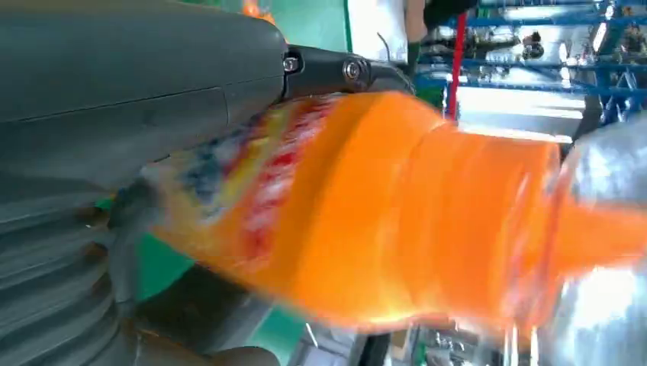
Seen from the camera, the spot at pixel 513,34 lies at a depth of 356.7 cm.
